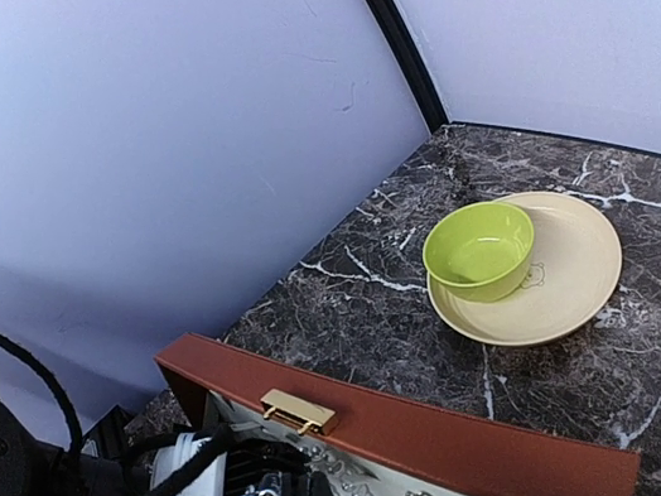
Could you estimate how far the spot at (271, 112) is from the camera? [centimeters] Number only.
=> 59.2
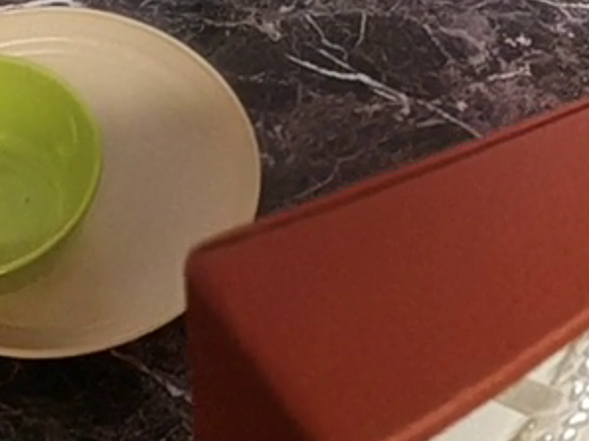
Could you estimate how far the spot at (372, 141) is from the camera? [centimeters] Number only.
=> 38.0
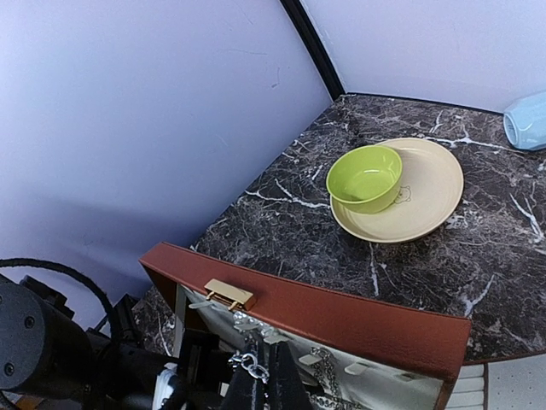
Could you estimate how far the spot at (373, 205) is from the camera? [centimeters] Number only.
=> 36.5
